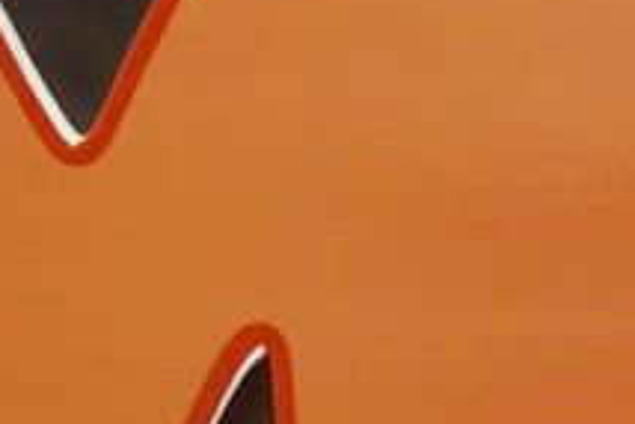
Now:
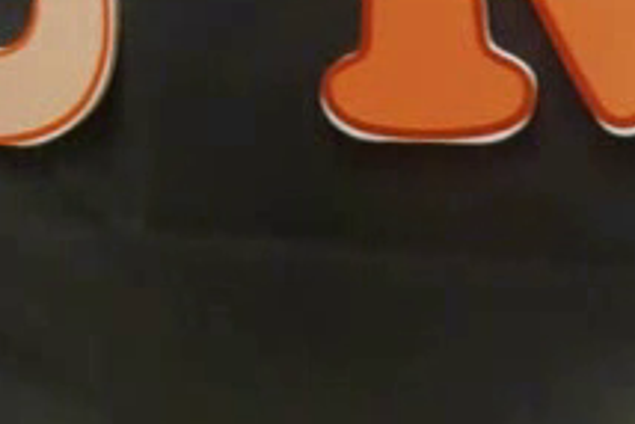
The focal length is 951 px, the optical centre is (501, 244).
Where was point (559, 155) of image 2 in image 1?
out of view
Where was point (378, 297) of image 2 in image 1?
out of view
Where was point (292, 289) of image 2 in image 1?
out of view
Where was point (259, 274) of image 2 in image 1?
out of view
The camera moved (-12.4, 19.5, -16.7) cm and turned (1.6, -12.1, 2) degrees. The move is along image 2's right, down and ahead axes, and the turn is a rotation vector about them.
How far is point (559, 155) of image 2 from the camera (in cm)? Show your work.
Match in image 1: out of view, so can't triangulate
Depth by eye ≈ 46.8 cm
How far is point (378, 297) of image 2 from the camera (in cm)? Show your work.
Match in image 1: out of view, so can't triangulate
Depth by eye ≈ 53.7 cm
